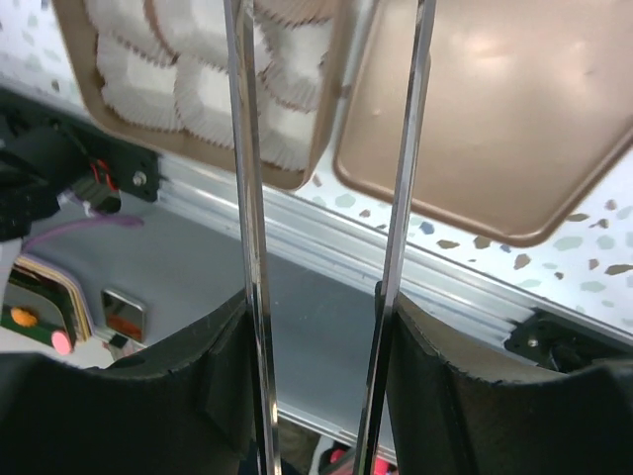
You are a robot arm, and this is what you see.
The distance from the camera to the spot at (294, 232) is 40.5 cm.
Between the spot at (294, 232) and the spot at (545, 232), the distance is 23.0 cm.
The z-distance from the camera to the spot at (388, 223) is 36.2 cm.
Of the spot at (375, 72) and the spot at (417, 341), the camera is closer to the spot at (417, 341).
The z-distance from the camera to the spot at (274, 132) is 30.1 cm.
